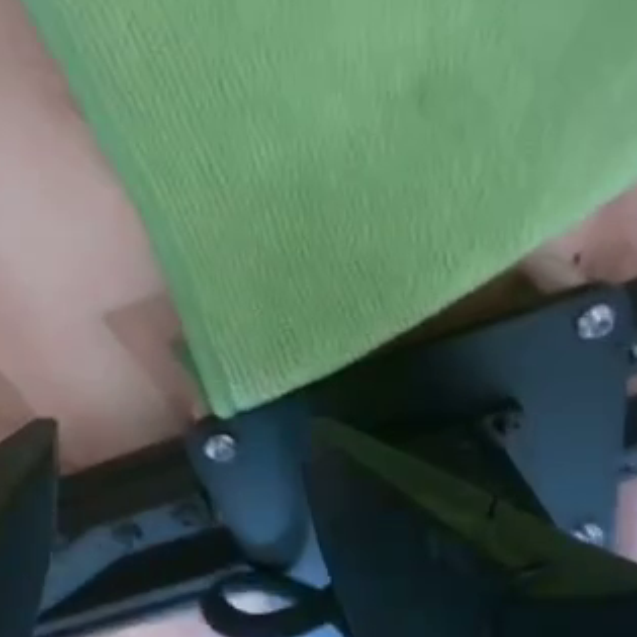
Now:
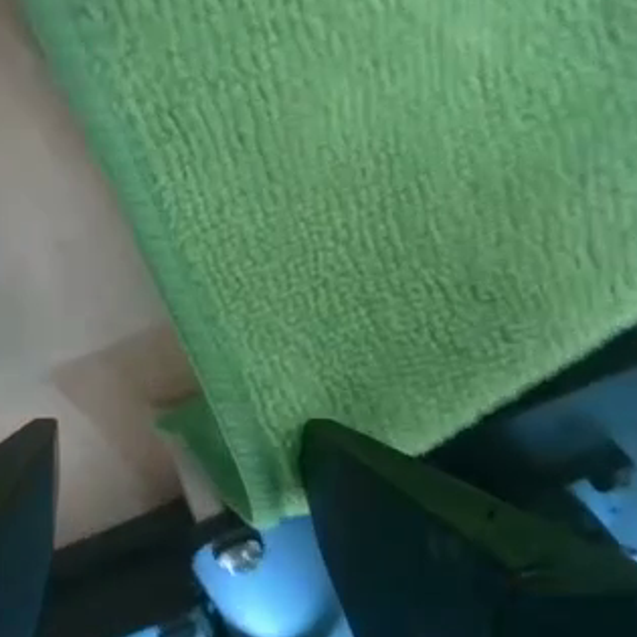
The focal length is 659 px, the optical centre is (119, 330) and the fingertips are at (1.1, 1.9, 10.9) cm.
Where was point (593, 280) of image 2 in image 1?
[432, 260]
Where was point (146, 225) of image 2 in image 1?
[151, 215]
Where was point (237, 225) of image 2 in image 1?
[205, 223]
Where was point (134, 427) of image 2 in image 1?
[159, 362]
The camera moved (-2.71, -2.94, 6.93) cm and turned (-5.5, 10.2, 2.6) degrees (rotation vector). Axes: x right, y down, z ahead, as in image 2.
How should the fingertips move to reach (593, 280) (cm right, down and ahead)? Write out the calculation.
Match in image 1: (432, 260)
Lens distortion: small
Corrected for the turn = (432, 260) rotated by (5.5, -10.2, -2.6) degrees = (297, 191)
Shift in x = 297 - 593 = -296 px
Pixels from centre = 297 - 119 = 178 px
Depth = (focal length * move right - pixels from centre * move ahead) / shift = (659 * (-2.71) - 178 * 6.93) / (-296) = (-1785.89 - 1233.54) / (-296) = -3019.43 / (-296) = 10.2 cm
Right of the camera = (x - centre x) * depth / focal length = (593 - 119) * 10.2 / 659 = 7.3 cm
Down from the camera = (y - centre y) * depth / focal length = (280 - 330) * 10.2 / 659 = -0.8 cm
From the fingertips = (right, down, depth) - fingertips = (7.3, -0.8, 10.2) - (1.1, 1.9, 10.9) = (6.2, -2.7, -0.7) cm
Between the fingers? no
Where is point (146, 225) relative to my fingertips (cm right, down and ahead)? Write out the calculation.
Match in image 1: (151, 215)
Lens distortion: small
Corrected for the turn = (151, 215) rotated by (5.5, -10.2, -2.6) degrees = (26, 148)
Shift in x = 26 - 146 = -120 px
Pixels from centre = 26 - 119 = -93 px
Depth = (focal length * move right - pixels from centre * move ahead) / shift = (659 * (-2.71) - (-93) * 6.93) / (-120) = (-1785.89 - (-644.49)) / (-120) = -1141.4 / (-120) = 9.5 cm
Right of the camera = (x - centre x) * depth / focal length = (146 - 119) * 9.5 / 659 = 0.4 cm
Down from the camera = (y - centre y) * depth / focal length = (225 - 330) * 9.5 / 659 = -1.5 cm
From the fingertips = (right, down, depth) - fingertips = (0.4, -1.5, 9.5) - (1.1, 1.9, 10.9) = (-0.7, -3.4, -1.4) cm
Between the fingers? no
